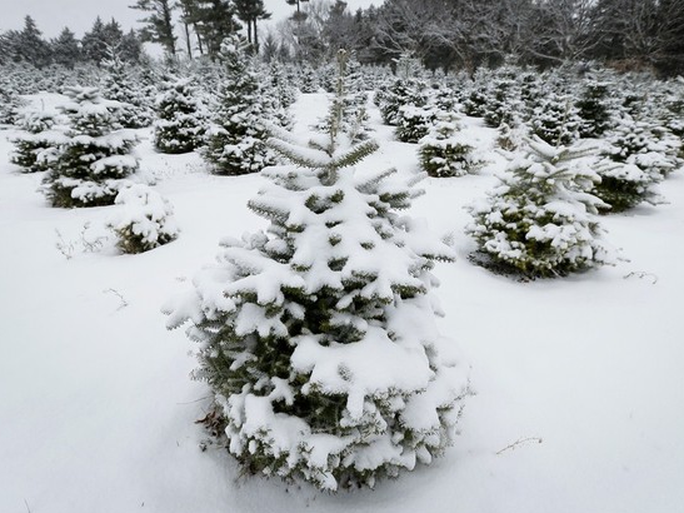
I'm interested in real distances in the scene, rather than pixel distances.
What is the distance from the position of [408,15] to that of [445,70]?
22.1ft

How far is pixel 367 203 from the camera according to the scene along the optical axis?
214 cm

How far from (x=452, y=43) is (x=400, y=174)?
29230 millimetres

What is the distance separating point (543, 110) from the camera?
604 inches

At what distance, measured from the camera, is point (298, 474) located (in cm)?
222

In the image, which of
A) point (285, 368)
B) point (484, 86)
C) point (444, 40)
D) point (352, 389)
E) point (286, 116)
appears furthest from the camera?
point (444, 40)

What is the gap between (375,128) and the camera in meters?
17.8

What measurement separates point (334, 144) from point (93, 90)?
765 cm

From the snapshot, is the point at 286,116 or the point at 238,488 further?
the point at 286,116

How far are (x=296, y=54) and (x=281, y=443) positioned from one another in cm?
5566

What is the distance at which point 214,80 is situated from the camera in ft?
77.1

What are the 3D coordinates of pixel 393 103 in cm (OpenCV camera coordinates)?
(260, -778, 1764)

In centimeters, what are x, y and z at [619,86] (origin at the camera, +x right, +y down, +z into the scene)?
(1547, -943, 1932)

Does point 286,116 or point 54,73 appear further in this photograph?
point 54,73

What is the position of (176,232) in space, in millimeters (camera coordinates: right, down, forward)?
(-2808, -409, 5889)

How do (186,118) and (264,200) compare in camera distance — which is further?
(186,118)

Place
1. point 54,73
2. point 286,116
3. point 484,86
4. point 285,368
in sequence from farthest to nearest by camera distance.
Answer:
point 54,73 > point 484,86 > point 286,116 > point 285,368

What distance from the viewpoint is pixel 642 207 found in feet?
26.4

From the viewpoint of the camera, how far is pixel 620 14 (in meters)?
26.9

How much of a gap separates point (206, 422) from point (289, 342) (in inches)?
47.4

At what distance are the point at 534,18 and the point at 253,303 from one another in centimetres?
3864

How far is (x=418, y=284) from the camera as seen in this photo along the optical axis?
188 centimetres

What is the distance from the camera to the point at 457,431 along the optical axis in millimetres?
2415
